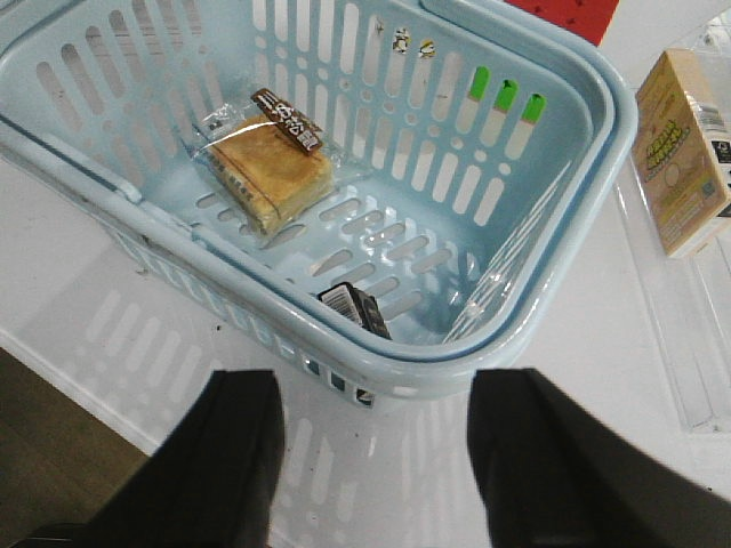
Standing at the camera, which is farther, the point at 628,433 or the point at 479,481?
the point at 628,433

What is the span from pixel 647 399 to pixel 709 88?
251 mm

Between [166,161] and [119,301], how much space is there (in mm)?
116

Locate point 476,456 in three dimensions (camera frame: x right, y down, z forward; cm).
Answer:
(2.1, 3.6, 10.4)

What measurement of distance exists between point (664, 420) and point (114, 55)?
17.63 inches

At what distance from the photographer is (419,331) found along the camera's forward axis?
0.42 meters

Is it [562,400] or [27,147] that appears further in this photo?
[27,147]

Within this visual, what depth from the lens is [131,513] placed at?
0.07 metres

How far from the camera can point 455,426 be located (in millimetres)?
393

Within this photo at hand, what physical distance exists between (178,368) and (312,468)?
0.384 ft

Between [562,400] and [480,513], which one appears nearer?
[562,400]

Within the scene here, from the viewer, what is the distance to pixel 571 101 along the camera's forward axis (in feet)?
1.05

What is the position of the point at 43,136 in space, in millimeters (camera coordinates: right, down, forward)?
(-145, -57, 260)

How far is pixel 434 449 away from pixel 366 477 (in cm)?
5.0

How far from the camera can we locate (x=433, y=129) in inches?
15.79

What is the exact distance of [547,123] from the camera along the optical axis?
342mm

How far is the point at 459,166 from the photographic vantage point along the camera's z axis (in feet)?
1.35

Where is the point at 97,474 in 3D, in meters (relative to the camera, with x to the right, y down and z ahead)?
(-0.495, 0.400, 1.062)

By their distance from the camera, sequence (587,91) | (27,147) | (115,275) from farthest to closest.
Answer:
(115,275), (587,91), (27,147)

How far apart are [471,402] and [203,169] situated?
40.3 cm

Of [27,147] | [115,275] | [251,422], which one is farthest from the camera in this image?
[115,275]

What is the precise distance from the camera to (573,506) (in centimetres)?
7.7

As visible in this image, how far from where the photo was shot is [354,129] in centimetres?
44.5
